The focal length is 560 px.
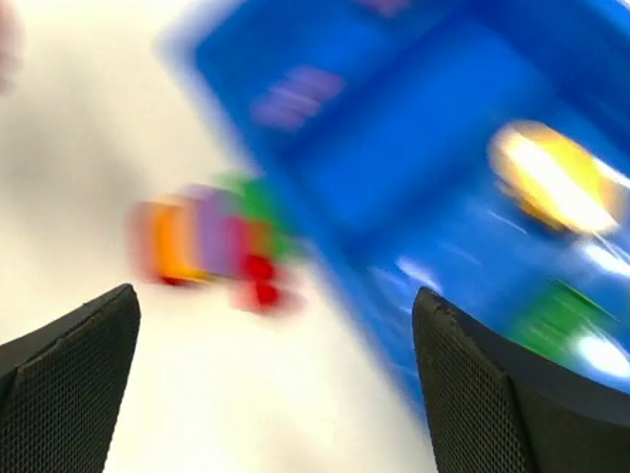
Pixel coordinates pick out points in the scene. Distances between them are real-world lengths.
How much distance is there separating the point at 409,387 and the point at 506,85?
0.213m

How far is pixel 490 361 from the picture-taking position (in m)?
0.096

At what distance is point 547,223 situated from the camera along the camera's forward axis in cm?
32.2

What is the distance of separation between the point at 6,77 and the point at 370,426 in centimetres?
50.6

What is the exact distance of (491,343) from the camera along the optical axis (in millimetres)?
106

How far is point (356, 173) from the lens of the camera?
0.394 metres

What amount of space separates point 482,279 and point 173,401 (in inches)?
9.48

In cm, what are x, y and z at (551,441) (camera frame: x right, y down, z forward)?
(3.0, 2.6, 7.0)

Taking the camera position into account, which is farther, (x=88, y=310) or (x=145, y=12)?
(x=145, y=12)

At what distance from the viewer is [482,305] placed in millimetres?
344

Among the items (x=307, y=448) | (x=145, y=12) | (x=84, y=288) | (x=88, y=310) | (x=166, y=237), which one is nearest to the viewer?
(x=88, y=310)

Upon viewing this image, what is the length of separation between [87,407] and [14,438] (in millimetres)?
29

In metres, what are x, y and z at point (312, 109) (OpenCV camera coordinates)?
(-0.002, -0.089, 0.391)

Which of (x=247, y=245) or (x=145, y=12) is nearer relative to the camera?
(x=247, y=245)

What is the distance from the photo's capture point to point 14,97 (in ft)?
1.820

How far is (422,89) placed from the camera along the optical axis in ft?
1.275

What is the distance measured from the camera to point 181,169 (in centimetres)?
45.6

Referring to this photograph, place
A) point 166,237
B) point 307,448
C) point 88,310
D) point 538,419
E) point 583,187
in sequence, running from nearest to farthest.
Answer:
point 538,419
point 88,310
point 583,187
point 307,448
point 166,237

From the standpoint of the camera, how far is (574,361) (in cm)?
31.5

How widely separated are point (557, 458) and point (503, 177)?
1.006ft

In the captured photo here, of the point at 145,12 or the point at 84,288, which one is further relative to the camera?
the point at 145,12

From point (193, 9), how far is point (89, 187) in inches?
7.25

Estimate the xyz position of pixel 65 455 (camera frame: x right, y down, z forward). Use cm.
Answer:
(-4.7, 4.1, 10.2)
